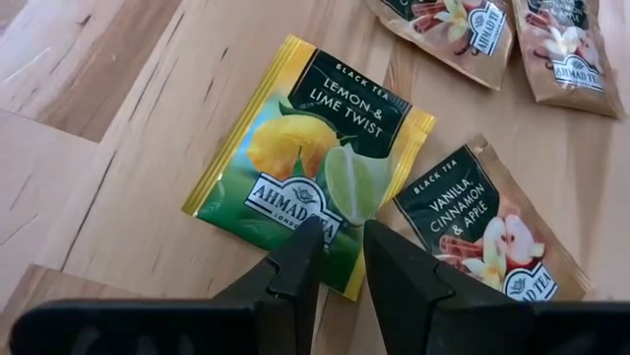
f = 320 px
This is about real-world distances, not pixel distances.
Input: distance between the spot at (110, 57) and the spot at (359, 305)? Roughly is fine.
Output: 4 in.
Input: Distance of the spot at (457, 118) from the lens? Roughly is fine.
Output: 4 in.
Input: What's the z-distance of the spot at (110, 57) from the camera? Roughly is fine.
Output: 4 in.
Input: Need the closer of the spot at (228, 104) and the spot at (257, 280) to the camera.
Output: The spot at (257, 280).
